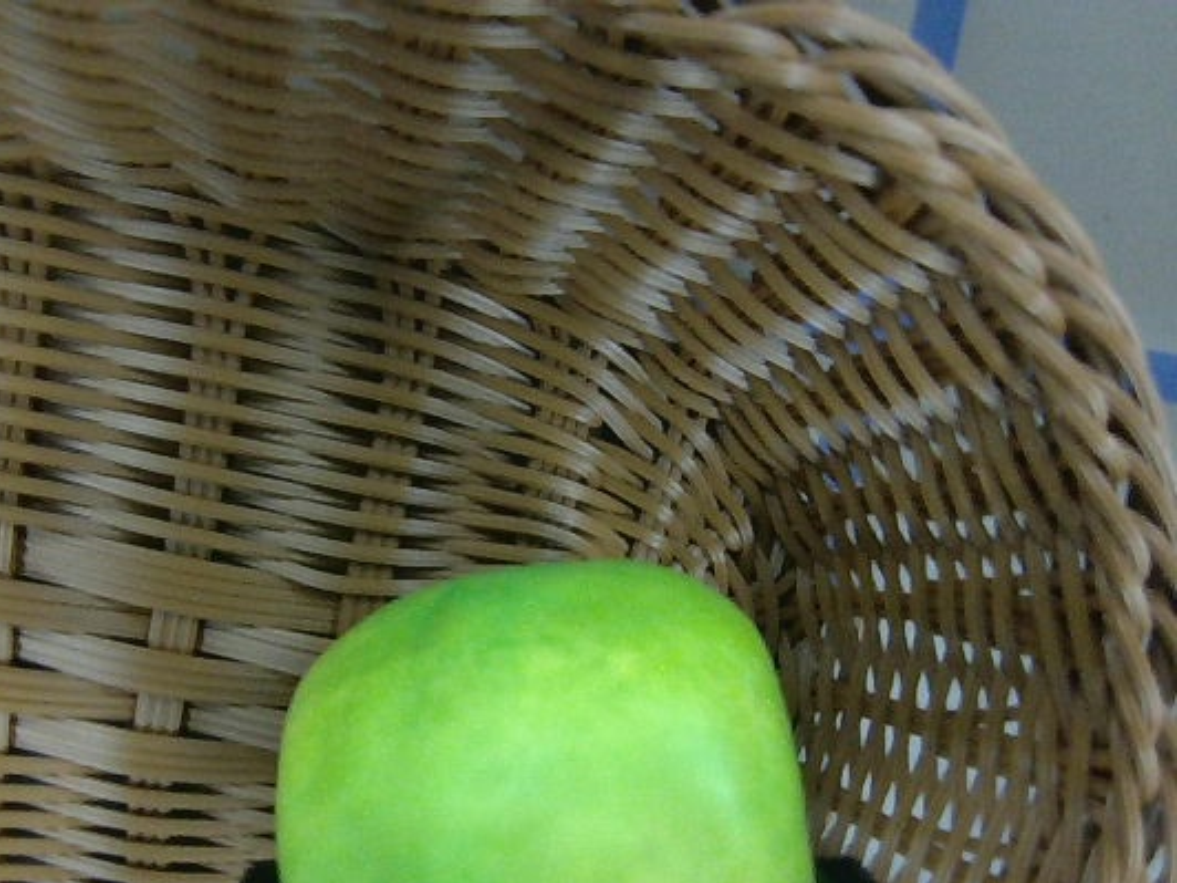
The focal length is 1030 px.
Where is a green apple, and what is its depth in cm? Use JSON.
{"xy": [545, 857], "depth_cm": 12.9}
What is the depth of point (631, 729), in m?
0.13
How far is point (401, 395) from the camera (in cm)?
19.0
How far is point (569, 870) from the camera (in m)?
0.13
